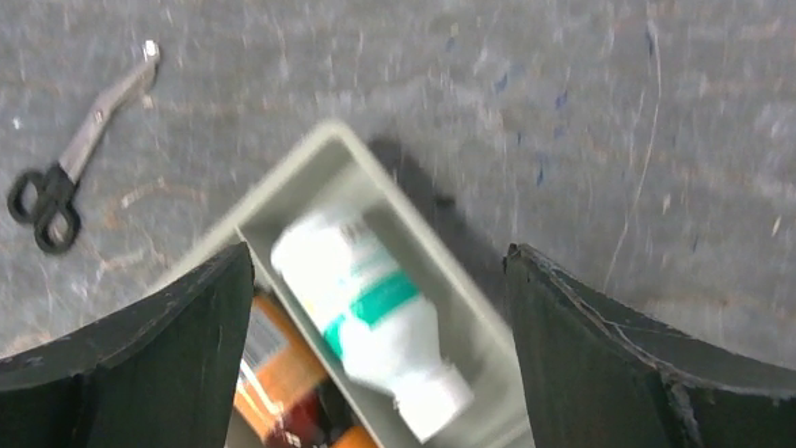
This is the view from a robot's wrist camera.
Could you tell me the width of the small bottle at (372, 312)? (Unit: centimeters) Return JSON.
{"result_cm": 4.3}
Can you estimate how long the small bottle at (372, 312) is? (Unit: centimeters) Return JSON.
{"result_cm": 10.1}
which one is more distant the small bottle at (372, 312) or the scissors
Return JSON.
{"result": "scissors"}
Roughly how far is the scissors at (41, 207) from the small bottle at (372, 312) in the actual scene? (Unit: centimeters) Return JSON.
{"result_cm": 25.1}
